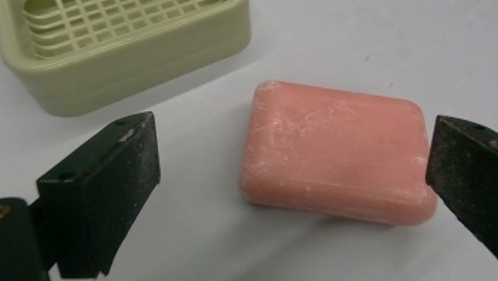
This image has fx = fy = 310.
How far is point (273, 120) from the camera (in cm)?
12.8
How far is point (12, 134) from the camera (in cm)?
14.9
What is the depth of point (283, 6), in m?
0.210
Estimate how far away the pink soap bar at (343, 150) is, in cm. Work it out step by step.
Actual size ≈ 5.3 cm
Endpoints: (334, 214), (353, 93)
Size in pixels = √((353 - 334)² + (214 - 93)²) = 122 px
Depth = focal length × actual size / size in pixels = 310 × 5.3 / 122 = 13.5 cm
